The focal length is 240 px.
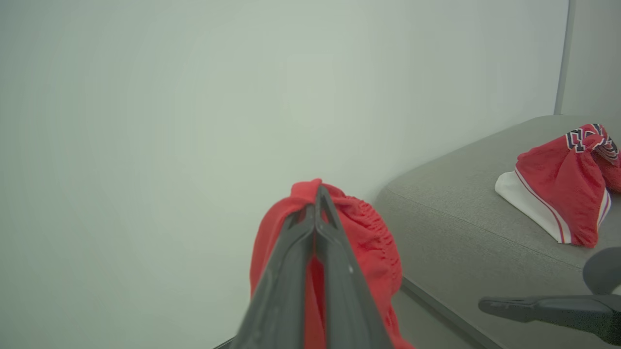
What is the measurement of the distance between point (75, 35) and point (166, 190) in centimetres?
28.4

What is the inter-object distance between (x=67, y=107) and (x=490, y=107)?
1304mm

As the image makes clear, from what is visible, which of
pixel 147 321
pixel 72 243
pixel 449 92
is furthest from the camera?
pixel 449 92

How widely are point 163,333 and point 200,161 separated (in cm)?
42.3

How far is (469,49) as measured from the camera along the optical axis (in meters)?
0.788

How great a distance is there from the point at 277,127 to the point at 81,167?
370 mm

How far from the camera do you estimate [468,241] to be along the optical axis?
45.8 cm

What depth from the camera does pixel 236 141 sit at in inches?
19.91

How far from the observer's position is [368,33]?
577mm

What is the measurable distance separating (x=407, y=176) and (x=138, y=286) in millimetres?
721

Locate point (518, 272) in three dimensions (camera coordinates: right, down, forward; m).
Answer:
(0.354, 0.149, 0.387)

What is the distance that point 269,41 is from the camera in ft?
1.552

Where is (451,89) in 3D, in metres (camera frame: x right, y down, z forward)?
(0.485, -0.332, 0.797)

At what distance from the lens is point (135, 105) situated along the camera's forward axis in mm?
400

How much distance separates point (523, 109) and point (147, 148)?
1.551 meters

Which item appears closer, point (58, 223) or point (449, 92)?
point (58, 223)

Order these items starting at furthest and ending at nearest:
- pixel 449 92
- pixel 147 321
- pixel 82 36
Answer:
pixel 449 92
pixel 147 321
pixel 82 36

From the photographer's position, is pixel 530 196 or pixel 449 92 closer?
pixel 530 196

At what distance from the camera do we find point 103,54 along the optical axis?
0.356 m

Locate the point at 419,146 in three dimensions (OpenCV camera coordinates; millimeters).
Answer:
(370, -132, 798)

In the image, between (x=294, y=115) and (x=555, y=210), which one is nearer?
(x=555, y=210)

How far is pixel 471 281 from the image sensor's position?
0.458 m

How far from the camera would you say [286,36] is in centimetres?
48.5
